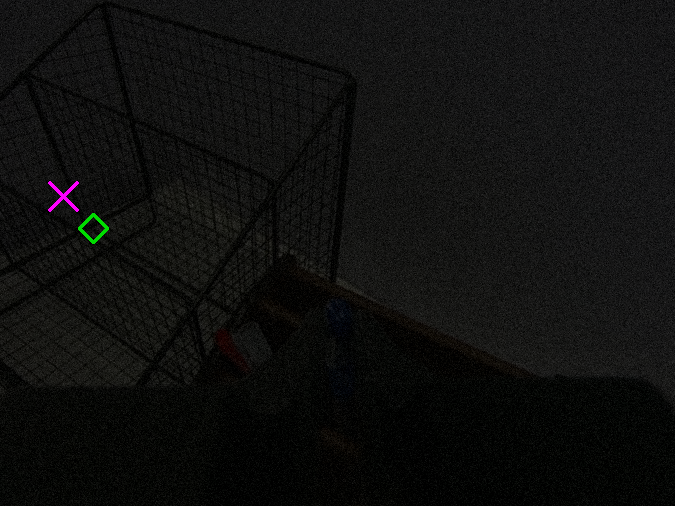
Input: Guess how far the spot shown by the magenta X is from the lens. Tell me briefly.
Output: Somewhere near 499 mm.
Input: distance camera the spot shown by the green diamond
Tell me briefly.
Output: Depth: 471 mm.
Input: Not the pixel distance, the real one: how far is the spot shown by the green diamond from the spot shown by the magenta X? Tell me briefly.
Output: approx 72 mm
